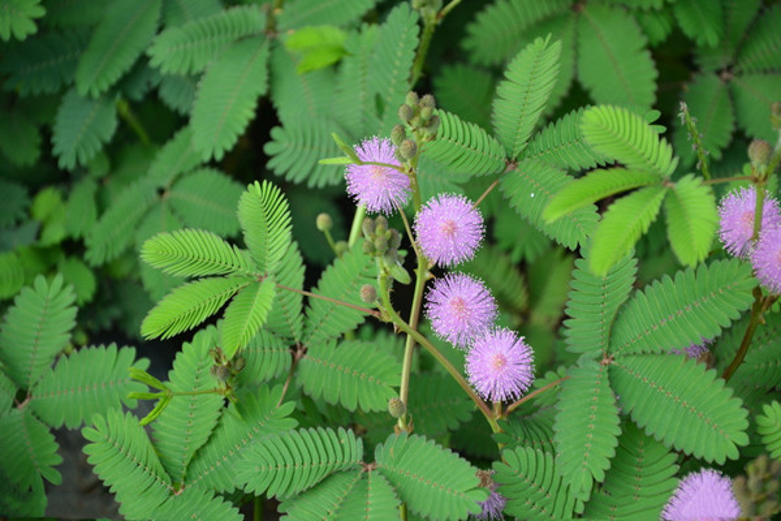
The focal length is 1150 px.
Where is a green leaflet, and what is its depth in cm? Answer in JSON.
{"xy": [684, 309], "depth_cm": 29.6}
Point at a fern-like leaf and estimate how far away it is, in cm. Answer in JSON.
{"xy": [188, 408], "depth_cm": 32.1}
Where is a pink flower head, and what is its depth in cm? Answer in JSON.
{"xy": [378, 177], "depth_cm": 29.5}
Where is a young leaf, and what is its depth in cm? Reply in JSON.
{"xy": [681, 404], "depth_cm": 28.8}
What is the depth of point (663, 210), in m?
0.270
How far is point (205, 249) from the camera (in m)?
0.307
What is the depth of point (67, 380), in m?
0.345
